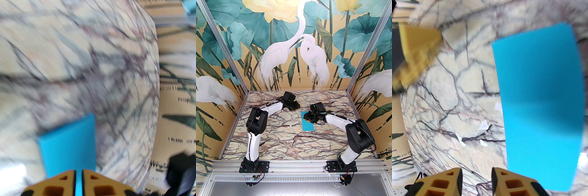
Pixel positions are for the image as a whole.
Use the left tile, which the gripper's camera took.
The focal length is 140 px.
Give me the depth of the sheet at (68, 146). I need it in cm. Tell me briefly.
That's 17.5 cm.
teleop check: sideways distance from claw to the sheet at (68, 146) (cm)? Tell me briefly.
Maybe 0.5 cm left.
